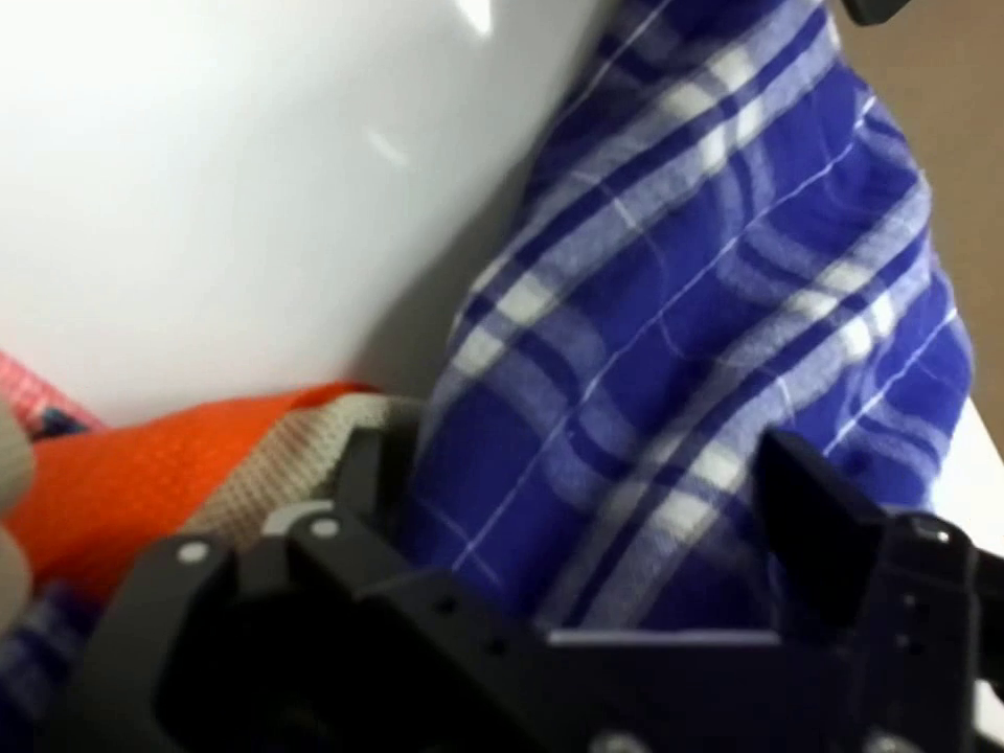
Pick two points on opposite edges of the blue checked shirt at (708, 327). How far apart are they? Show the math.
Physical span: about 12.7 cm
Edges: (514, 231), (947, 446)
Span in pixels = sqrt((947 - 514)^2 + (446 - 231)^2) = 483 px
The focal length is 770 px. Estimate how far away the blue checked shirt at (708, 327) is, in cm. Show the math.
Distance = focal length * physical span / span in pixels = 770 * 12.7 / 483 = 20.2 cm
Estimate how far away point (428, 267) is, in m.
0.207
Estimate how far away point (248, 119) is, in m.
0.178
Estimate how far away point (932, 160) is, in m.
1.689
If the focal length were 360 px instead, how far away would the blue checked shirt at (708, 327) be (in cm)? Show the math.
Distance = focal length * physical span / span in pixels = 360 * 12.7 / 483 = 9.5 cm
